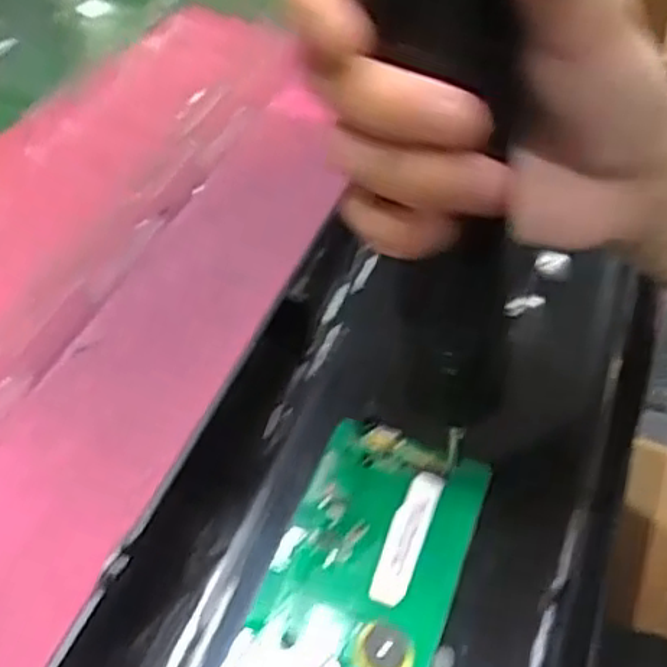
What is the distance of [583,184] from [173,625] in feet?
0.61

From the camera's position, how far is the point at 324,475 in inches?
11.94

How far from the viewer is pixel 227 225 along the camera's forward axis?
0.39 meters

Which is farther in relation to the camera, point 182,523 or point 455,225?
point 182,523

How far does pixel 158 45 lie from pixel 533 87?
35.7 cm

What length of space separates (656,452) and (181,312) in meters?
0.39

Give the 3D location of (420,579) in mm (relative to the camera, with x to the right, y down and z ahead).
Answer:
(30, 83, 279)

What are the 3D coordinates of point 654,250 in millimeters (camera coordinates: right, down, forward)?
(106, -28, 267)

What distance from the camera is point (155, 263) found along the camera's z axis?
0.38m

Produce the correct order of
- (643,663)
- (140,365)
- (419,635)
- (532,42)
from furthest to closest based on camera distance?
(643,663) > (140,365) > (419,635) > (532,42)

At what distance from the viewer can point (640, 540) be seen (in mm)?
595

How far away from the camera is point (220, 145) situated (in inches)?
16.54

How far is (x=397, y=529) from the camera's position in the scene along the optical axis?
0.29 metres

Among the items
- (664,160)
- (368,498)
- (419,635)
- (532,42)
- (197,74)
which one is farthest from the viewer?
(197,74)

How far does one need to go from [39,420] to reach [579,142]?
0.22 metres

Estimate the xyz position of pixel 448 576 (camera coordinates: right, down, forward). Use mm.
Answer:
(39, 83, 280)

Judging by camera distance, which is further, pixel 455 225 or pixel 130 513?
pixel 130 513

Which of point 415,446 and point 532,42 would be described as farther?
point 415,446

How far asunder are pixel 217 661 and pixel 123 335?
0.469ft

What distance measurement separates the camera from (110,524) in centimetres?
29.9

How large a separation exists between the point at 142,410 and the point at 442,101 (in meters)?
0.19

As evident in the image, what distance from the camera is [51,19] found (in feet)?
1.82

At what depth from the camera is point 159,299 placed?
0.36 meters
